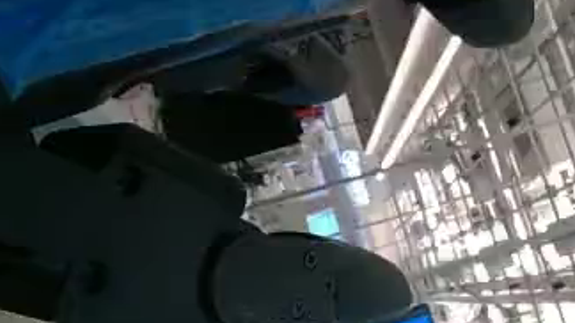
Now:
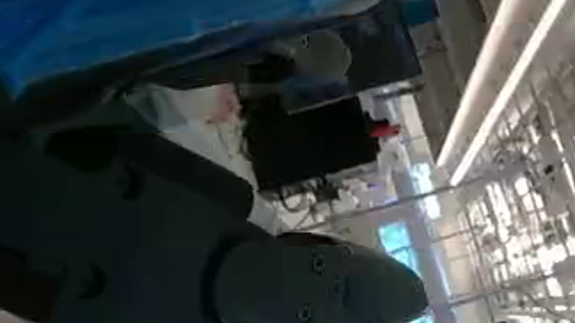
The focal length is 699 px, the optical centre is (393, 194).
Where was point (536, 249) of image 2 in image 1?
[464, 235]
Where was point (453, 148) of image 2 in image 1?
[382, 134]
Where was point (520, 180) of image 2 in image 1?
[448, 167]
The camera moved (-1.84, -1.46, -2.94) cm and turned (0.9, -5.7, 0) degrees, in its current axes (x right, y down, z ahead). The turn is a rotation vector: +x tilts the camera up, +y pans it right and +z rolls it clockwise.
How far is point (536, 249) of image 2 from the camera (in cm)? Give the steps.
Same point in image 1: (464, 235)
Lens distortion: small
Without the rotation = (464, 235) rotated by (-0.9, 5.7, 0) degrees = (535, 247)
Disparity in y = 247 − 249 = -2 px, too small to triangulate
Depth ≈ 589.5 cm
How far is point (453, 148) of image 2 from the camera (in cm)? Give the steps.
Same point in image 1: (382, 134)
Lens distortion: small
Without the rotation = (382, 134) rotated by (-0.9, 5.7, 0) degrees = (452, 145)
Disparity in y = 145 − 148 = -3 px, too small to triangulate
Depth ≈ 580.6 cm
